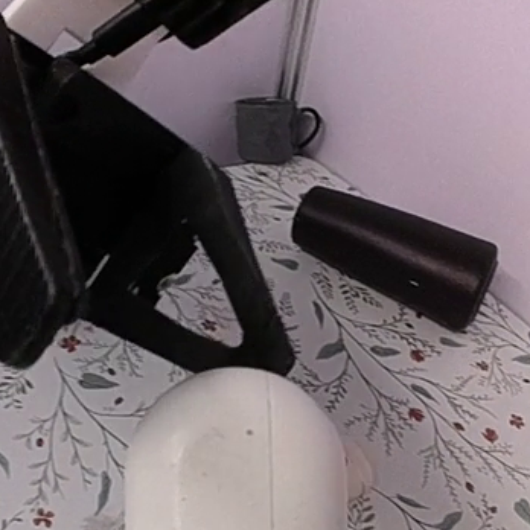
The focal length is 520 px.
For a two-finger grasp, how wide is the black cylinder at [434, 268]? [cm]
8.5 cm
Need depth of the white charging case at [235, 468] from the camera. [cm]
8.1 cm
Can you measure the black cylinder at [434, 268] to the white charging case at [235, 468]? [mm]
441 mm
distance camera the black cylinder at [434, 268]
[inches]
18.5 in
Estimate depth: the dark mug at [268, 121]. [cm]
70.0 cm
